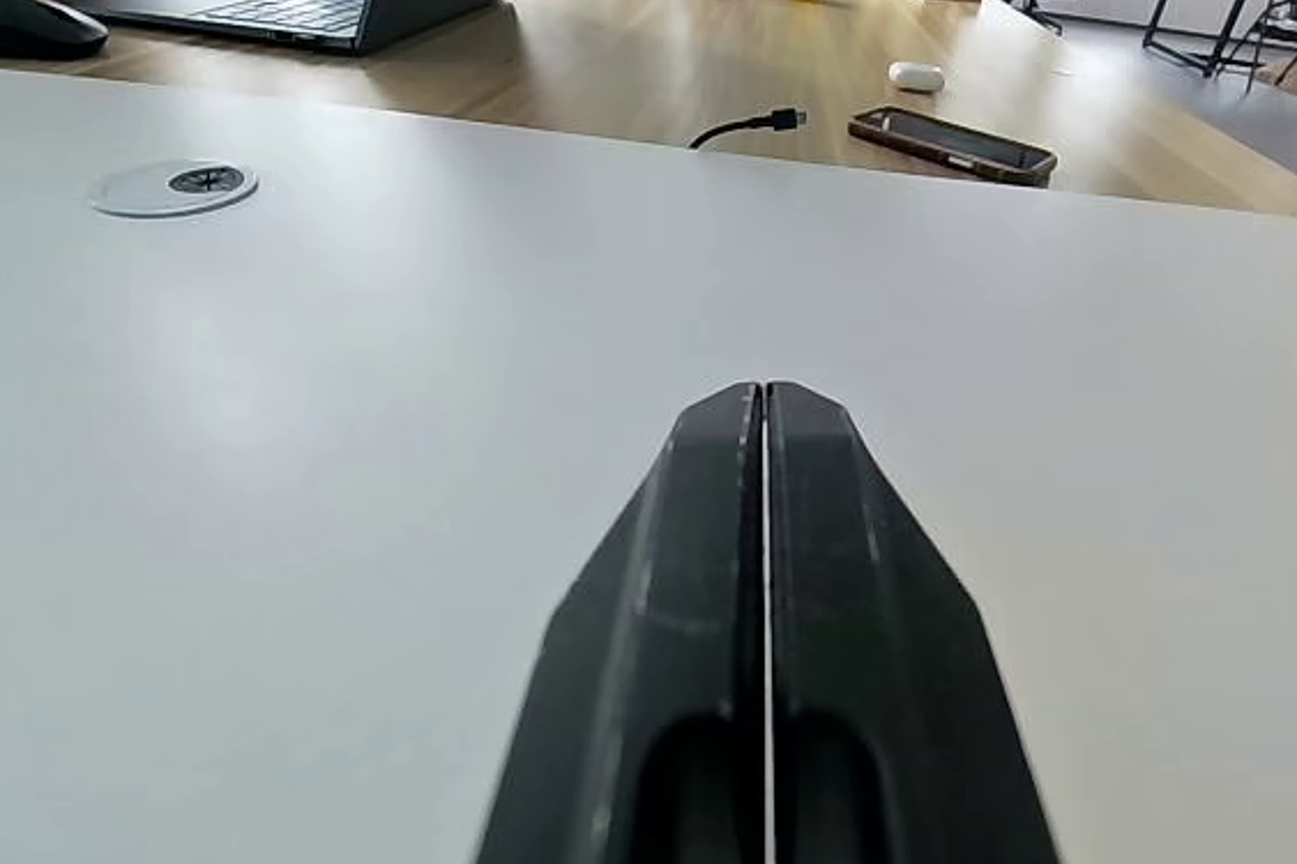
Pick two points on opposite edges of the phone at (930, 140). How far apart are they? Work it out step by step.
Real size ≈ 15.5 cm
Edges: (854, 119), (1049, 174)
Apparent size = √((1049 − 854)² + (174 − 119)²) = 203 px
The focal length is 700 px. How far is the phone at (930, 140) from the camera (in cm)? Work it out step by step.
Depth = focal length × real size ÷ apparent size = 700 × 15.5 ÷ 203 = 53.4 cm
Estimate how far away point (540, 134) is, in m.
0.423
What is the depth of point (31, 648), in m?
0.146
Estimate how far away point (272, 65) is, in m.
0.501
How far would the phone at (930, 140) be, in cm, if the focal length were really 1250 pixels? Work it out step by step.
Depth = focal length × real size ÷ apparent size = 1250 × 15.5 ÷ 203 = 95.4 cm
